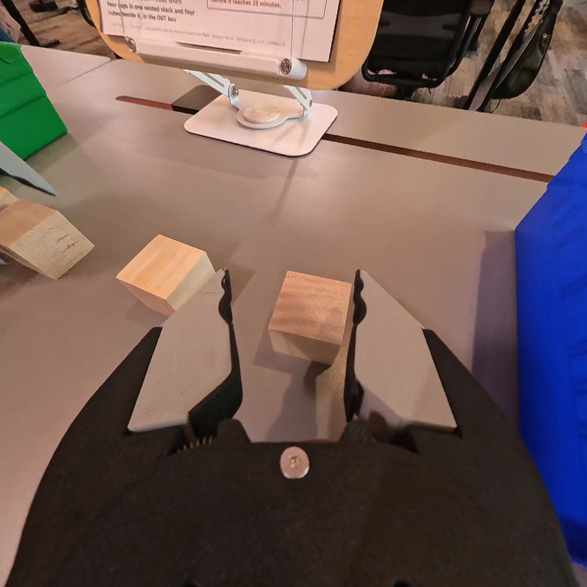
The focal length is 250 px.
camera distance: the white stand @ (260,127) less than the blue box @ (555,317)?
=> Nope
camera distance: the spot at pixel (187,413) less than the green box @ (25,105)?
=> Yep
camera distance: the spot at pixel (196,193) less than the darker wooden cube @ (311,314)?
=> Nope
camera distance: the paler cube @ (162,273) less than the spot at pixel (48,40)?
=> Yep
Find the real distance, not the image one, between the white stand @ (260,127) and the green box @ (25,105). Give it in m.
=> I'd say 0.328 metres.
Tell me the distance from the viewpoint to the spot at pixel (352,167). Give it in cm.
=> Its depth is about 34.7 centimetres.
